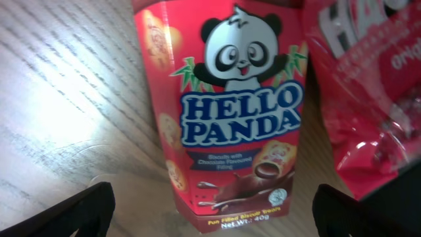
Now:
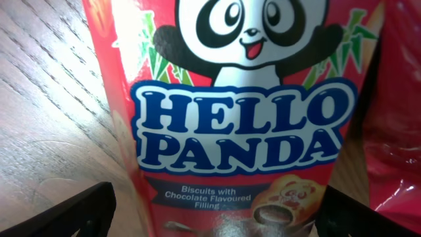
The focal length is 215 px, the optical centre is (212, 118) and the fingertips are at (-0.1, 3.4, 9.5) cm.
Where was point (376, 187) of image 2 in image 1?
[337, 151]
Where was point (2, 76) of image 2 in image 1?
[72, 101]
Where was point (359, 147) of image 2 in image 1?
[324, 126]
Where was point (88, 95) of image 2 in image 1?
[130, 107]
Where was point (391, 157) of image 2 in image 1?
[341, 128]
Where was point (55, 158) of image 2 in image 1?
[104, 159]
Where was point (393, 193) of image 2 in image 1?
[346, 153]
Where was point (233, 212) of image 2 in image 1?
[241, 171]
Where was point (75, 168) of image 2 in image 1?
[118, 165]
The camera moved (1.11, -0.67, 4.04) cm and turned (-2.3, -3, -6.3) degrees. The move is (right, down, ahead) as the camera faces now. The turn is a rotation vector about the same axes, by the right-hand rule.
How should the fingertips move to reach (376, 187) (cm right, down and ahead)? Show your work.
In image 1: (337, 151)
Lens distortion: small
Corrected for the turn = (337, 151) rotated by (2.3, 3, 6.3) degrees = (348, 158)
Parallax in y = 158 - 187 = -29 px
Pixels from centre = 158 - 118 = 40 px
Depth = (focal length * move down - pixels from centre * move ahead) / parallax = (215 * (-0.67) - 40 * 4.04) / (-29) = (-144.05 - 161.6) / (-29) = -305.65 / (-29) = 10.5 cm
Right of the camera = (x - centre x) * depth / focal length = (376 - 212) * 10.5 / 215 = 8.0 cm
Down from the camera = (y - centre y) * depth / focal length = (187 - 118) * 10.5 / 215 = 3.4 cm
Offset = (right, down, depth) - fingertips = (8.0, 3.4, 10.5) - (-0.1, 3.4, 9.5) = (8.1, 0.0, 1.0) cm
Would the fingertips close on that exact spot? no
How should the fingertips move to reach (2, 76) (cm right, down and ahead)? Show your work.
In image 1: (72, 101)
Lens distortion: small
Corrected for the turn = (72, 101) rotated by (2.3, 3, 6.3) degrees = (90, 79)
Parallax in x = 90 - 2 = 88 px
Pixels from centre = 90 - 212 = -122 px
Depth = (focal length * move right - pixels from centre * move ahead) / parallax = (215 * 1.11 - (-122) * 4.04) / 88 = (238.65 - (-492.88)) / 88 = 731.53 / 88 = 8.3 cm
Right of the camera = (x - centre x) * depth / focal length = (2 - 212) * 8.3 / 215 = -8.1 cm
Down from the camera = (y - centre y) * depth / focal length = (76 - 118) * 8.3 / 215 = -1.6 cm
Offset = (right, down, depth) - fingertips = (-8.1, -1.6, 8.3) - (-0.1, 3.4, 9.5) = (-8.0, -5.0, -1.2) cm
Would the fingertips close on that exact spot? no
